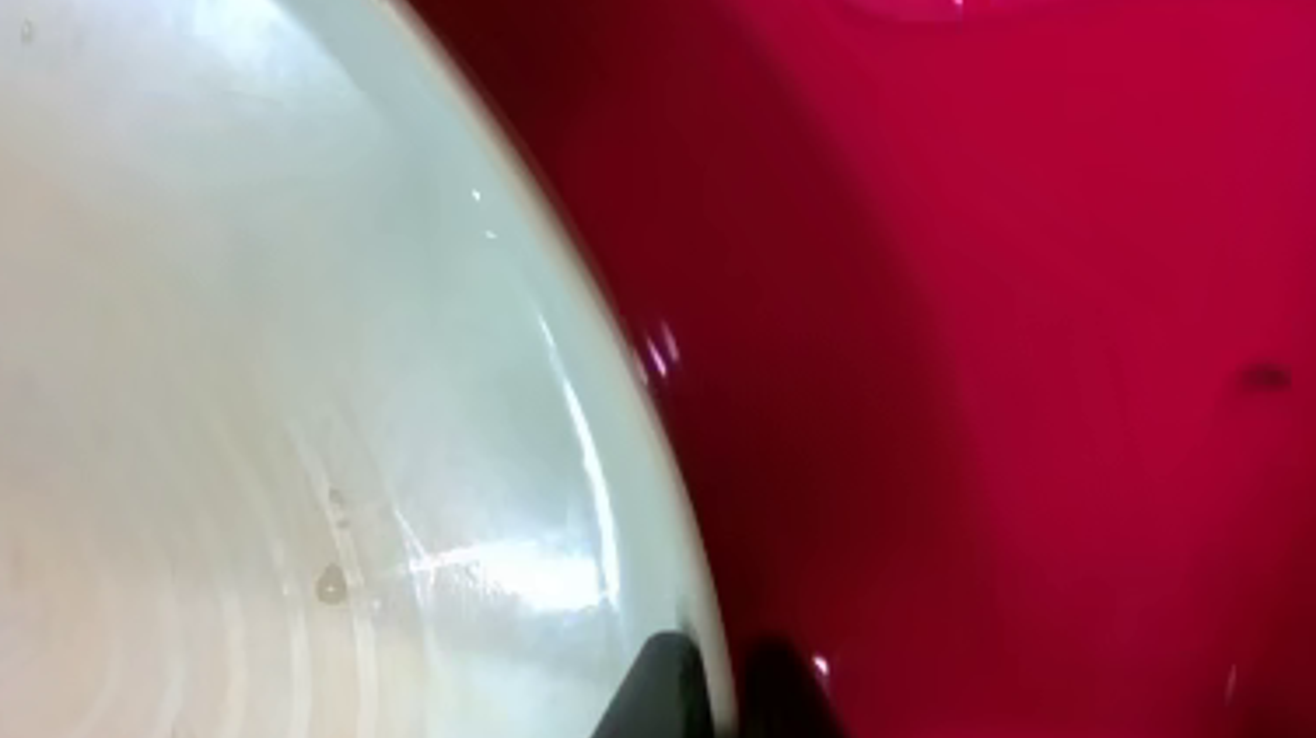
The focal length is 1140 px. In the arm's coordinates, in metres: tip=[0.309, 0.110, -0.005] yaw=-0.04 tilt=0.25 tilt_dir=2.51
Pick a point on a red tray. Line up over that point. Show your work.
Red tray: at (1125, 26)
Going straight down, the gripper lands at: (732, 646)
Error right in the picture ≈ 0.028 m
Error up in the picture ≈ 0.054 m
Picture right, in the arm's axes = (cos(yaw), sin(yaw)) = (cos(-0.04), sin(-0.04)) = (0.999, -0.040)
Picture up, in the arm's axes = (-sin(yaw), cos(yaw)) = (0.040, 0.999)
Move = error right × picture right + error up × picture up = 0.028 × (0.999, -0.040) + 0.054 × (0.040, 0.999) = (0.030, 0.053) m
Target = tip + move = (0.309, 0.110) + (0.030, 0.053) = (0.339, 0.163) m
Distance to move = √(0.030² + 0.053²) = 0.061 m
Lined up to begin with (within 0.02 m)? 0.061 ≥ 0.02, so no
